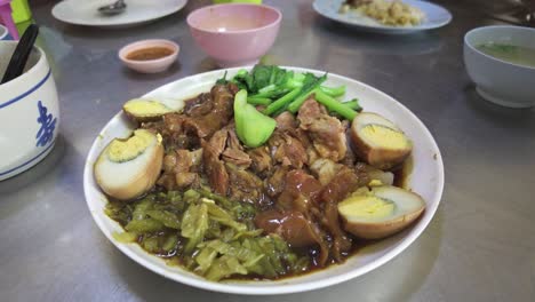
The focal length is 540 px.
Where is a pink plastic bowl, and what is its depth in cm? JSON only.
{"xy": [234, 32], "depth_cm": 56.1}
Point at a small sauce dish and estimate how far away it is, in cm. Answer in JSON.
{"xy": [149, 55], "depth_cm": 63.9}
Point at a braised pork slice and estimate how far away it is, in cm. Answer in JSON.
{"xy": [288, 227], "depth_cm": 37.4}
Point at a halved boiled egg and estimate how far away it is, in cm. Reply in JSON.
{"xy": [380, 212], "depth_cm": 36.8}
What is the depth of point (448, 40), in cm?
73.1
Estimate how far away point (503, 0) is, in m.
0.819
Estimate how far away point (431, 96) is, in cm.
59.4
